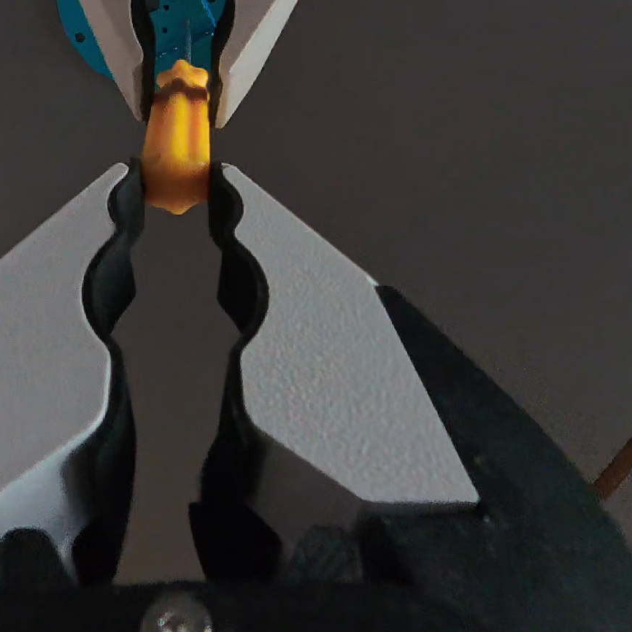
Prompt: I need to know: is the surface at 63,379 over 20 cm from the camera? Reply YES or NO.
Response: NO

